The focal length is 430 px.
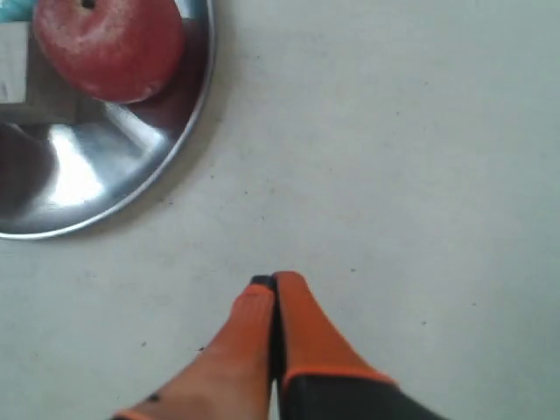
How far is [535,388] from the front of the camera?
0.788 feet

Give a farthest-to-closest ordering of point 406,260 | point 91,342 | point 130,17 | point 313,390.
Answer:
point 91,342, point 406,260, point 130,17, point 313,390

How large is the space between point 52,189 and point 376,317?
9.03 inches

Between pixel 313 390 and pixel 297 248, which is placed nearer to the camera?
pixel 313 390

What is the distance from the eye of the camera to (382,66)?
0.867ft

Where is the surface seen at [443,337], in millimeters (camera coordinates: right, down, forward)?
(95, 84, 251)

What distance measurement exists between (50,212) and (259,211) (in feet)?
0.466

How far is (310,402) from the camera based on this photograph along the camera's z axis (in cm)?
6.2

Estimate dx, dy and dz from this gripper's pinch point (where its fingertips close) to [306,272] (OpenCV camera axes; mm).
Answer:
(18, 18, 148)

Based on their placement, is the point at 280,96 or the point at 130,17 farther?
the point at 280,96

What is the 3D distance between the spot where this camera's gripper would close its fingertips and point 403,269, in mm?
157

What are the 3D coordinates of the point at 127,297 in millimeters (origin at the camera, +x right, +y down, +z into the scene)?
(-101, 70, 289)

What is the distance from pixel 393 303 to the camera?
25.8 centimetres

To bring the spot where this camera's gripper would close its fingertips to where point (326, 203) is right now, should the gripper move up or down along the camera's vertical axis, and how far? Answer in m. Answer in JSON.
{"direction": "up", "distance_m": 0.025}

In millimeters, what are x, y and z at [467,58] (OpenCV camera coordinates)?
(110, -79, 255)

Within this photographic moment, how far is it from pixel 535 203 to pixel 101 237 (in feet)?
0.890

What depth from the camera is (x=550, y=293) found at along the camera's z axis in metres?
0.241

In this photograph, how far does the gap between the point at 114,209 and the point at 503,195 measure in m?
0.236

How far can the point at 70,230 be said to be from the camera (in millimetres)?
281

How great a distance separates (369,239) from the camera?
26.2 cm

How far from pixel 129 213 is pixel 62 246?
54mm

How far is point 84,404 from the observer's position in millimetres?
290

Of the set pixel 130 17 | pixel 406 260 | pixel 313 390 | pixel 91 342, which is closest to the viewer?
pixel 313 390

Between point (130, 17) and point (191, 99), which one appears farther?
point (191, 99)

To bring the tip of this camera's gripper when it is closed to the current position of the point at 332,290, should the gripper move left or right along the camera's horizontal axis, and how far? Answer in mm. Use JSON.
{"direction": "right", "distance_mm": 34}

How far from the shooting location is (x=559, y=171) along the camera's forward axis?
0.243m

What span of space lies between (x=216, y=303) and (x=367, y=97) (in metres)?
0.161
